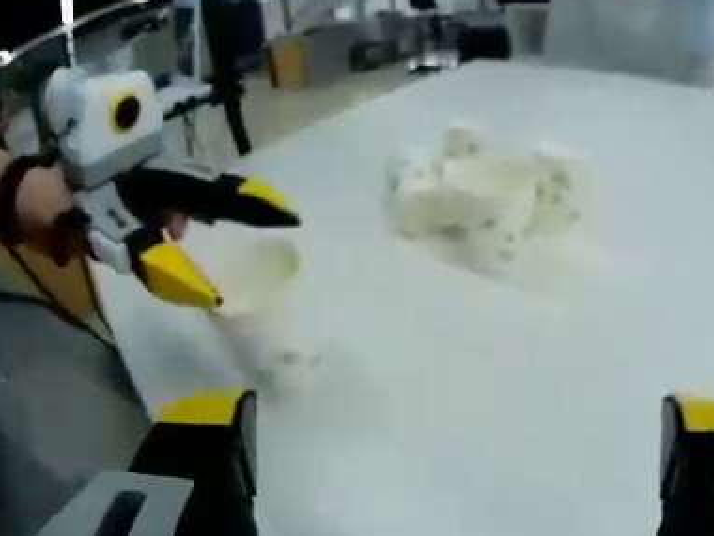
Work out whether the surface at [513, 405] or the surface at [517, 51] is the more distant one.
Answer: the surface at [517, 51]
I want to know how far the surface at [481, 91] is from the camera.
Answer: ~80.3 centimeters
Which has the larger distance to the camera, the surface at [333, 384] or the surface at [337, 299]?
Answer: the surface at [337, 299]
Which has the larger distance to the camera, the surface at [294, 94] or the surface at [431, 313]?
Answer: the surface at [294, 94]
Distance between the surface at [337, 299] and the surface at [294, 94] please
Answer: ~496.3 centimeters
